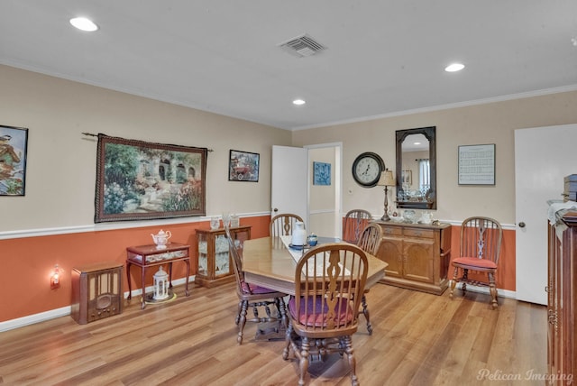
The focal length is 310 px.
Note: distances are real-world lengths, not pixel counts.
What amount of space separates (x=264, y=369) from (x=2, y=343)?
7.17ft

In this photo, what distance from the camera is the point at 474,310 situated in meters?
3.23

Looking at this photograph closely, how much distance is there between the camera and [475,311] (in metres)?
3.21

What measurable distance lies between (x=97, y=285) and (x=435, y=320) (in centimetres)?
328

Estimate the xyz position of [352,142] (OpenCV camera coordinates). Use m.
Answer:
(1.03, -0.81, 4.91)

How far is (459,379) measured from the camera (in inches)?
81.4

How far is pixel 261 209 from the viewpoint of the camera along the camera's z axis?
5125 mm

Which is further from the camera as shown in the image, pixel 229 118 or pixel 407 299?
pixel 229 118

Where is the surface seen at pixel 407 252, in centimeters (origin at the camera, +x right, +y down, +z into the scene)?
(153, 75, 392)

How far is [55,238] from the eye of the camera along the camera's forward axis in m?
2.97

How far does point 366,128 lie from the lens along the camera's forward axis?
476 centimetres

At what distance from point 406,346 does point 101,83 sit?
3.87 metres

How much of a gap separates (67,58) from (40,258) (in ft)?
6.06

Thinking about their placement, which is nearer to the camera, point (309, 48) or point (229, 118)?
point (309, 48)

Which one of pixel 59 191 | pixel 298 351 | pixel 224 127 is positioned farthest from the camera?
pixel 224 127

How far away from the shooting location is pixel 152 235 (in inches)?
144

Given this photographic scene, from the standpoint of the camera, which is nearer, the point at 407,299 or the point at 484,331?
the point at 484,331

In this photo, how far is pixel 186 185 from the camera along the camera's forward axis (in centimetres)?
404

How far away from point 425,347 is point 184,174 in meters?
3.26

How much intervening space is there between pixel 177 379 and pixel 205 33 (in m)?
2.41

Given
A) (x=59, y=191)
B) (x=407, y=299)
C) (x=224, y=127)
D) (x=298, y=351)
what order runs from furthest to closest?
(x=224, y=127) → (x=407, y=299) → (x=59, y=191) → (x=298, y=351)

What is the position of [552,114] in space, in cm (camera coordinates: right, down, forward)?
(291, -87, 338)

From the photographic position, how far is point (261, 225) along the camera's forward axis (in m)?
5.12
